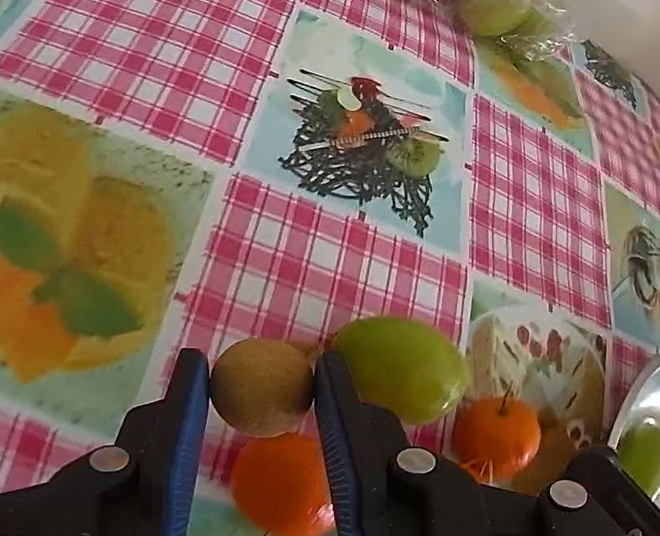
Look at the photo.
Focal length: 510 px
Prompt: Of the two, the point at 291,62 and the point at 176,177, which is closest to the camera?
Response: The point at 176,177

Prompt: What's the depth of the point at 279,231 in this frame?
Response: Approximately 0.210 m

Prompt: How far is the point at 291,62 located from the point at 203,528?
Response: Approximately 0.219 m

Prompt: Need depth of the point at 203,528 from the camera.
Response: Approximately 0.157 m

